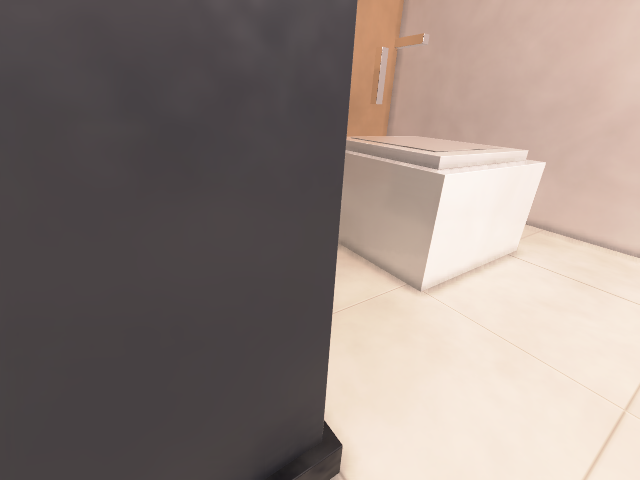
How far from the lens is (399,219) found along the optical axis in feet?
2.95

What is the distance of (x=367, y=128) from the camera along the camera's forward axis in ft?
6.55

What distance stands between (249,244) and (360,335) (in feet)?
1.74

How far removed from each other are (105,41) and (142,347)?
19.2 cm

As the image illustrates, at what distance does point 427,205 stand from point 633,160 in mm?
981

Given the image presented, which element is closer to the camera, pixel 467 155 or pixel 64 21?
pixel 64 21

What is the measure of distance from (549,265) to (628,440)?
706 millimetres

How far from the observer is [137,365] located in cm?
22.5

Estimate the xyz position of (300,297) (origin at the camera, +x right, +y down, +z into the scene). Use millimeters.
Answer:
(-19, 56, 295)

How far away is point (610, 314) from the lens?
2.718 feet

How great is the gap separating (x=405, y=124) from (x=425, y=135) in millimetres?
176

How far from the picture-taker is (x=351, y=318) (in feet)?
2.48

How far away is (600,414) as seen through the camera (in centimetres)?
54.3

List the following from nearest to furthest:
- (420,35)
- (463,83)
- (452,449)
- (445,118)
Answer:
(452,449)
(420,35)
(463,83)
(445,118)

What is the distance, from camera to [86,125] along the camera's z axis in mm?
161

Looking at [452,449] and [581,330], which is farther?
[581,330]

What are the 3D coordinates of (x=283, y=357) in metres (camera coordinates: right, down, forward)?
(-0.037, 0.120, 0.311)

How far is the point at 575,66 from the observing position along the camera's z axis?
1235mm

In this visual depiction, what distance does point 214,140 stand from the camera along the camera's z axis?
0.654ft

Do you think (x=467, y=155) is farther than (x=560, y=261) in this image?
No

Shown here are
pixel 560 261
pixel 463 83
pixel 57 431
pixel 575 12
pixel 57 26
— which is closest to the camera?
pixel 57 26

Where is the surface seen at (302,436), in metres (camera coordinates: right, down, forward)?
(-0.022, 0.247, 0.383)

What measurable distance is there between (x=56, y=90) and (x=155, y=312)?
0.14 m
